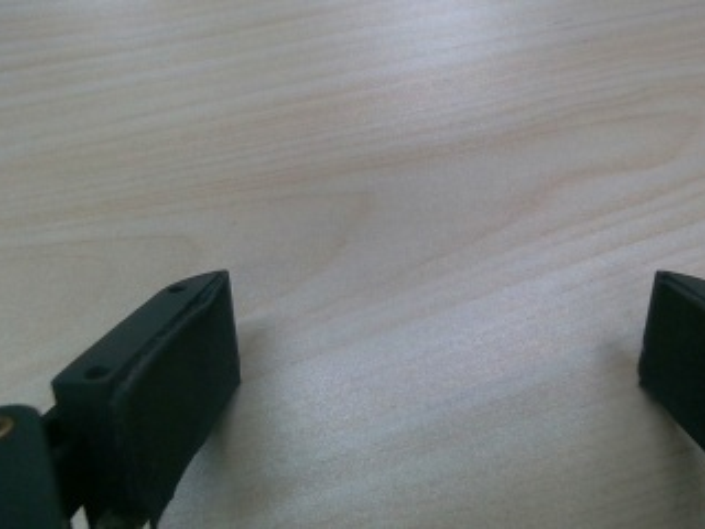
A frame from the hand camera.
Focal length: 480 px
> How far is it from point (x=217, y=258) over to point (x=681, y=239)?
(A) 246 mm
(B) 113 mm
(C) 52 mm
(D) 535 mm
(B)
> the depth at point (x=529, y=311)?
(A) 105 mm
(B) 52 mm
(A)
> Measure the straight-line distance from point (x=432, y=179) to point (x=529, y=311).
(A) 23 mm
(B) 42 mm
(B)
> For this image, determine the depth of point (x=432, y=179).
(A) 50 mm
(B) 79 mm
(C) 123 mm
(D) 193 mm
(C)
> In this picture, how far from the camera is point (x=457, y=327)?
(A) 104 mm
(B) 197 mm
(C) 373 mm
(A)
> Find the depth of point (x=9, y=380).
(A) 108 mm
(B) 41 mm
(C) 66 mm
(A)
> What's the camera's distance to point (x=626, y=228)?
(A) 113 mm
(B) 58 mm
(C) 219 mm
(A)
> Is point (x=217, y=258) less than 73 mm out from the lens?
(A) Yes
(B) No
(B)
